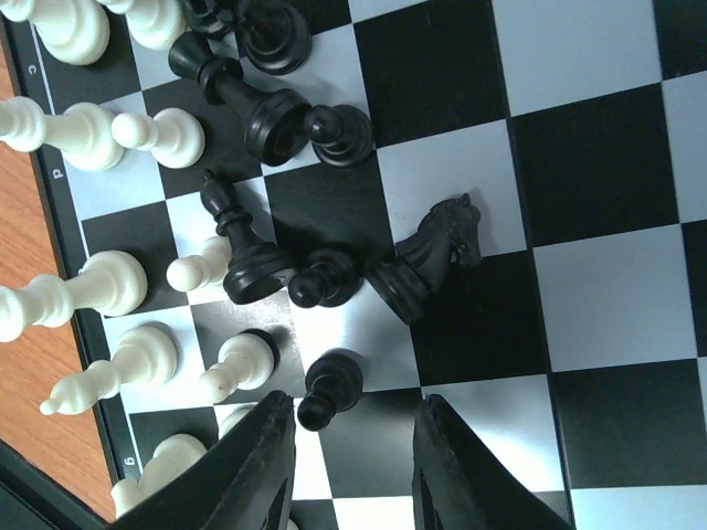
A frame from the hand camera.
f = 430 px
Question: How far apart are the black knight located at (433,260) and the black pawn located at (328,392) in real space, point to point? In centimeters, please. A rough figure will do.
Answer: Approx. 4 centimetres

